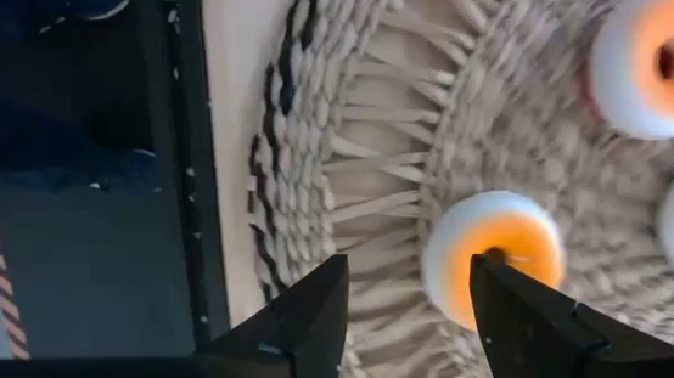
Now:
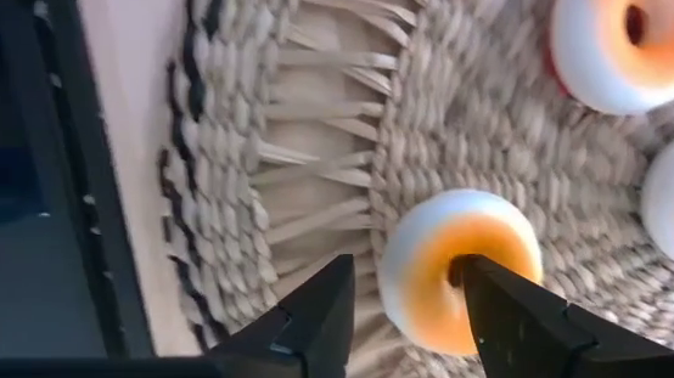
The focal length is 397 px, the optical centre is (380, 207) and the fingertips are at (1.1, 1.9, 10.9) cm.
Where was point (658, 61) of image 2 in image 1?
out of view
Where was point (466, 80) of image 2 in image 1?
[512, 99]
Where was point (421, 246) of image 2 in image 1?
[460, 237]
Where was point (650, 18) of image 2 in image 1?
out of view
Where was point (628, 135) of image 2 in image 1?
[652, 158]
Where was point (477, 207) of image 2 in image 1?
[511, 207]
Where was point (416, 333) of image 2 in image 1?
[451, 311]
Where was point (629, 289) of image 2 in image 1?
[642, 296]
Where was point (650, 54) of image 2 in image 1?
out of view
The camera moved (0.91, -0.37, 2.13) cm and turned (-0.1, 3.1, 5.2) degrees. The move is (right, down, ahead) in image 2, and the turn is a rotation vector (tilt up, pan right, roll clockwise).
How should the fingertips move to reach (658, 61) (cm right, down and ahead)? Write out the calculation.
In image 1: out of view, so can't triangulate
Depth by eye: about 10.9 cm
Right of the camera: about 7.8 cm
Down from the camera: about -4.1 cm
Offset = (right, down, depth) - fingertips = (7.8, -4.1, 10.9) - (1.1, 1.9, 10.9) = (6.7, -6.0, 0.0) cm
If I closed now, would that point be between the fingertips? no
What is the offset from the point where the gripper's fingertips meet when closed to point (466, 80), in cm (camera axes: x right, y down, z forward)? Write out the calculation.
In image 1: (512, 99)
Lens distortion: small
With the camera's turn undone = (512, 99) rotated by (0.1, -3.1, -5.2) degrees = (479, 90)
Disparity in x = 479 - 466 = 13 px
Pixels from centre = 479 - 380 = 99 px
Depth = (focal length * move right - pixels from centre * move ahead) / disparity = (397 * 0.91 - 99 * 2.13) / 13 = (361.27 - 210.87) / 13 = 150.4 / 13 = 11.6 cm
Right of the camera = (x - centre x) * depth / focal length = (466 - 380) * 11.6 / 397 = 2.5 cm
Down from the camera = (y - centre y) * depth / focal length = (80 - 207) * 11.6 / 397 = -3.7 cm
Offset = (right, down, depth) - fingertips = (2.5, -3.7, 11.6) - (1.1, 1.9, 10.9) = (1.4, -5.6, 0.7) cm
If I closed now, would that point be between the fingertips? no
